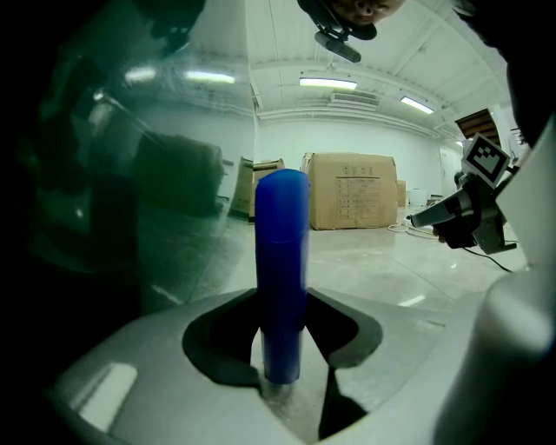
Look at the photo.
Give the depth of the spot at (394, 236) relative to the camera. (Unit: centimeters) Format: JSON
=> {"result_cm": 50.0}
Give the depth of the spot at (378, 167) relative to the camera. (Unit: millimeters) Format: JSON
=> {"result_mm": 612}
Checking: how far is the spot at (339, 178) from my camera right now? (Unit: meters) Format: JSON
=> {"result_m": 0.656}
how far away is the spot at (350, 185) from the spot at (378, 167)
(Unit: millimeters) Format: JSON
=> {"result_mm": 215}
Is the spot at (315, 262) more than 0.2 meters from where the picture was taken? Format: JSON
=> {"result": true}
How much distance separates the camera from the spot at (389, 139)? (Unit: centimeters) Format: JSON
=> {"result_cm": 272.1}
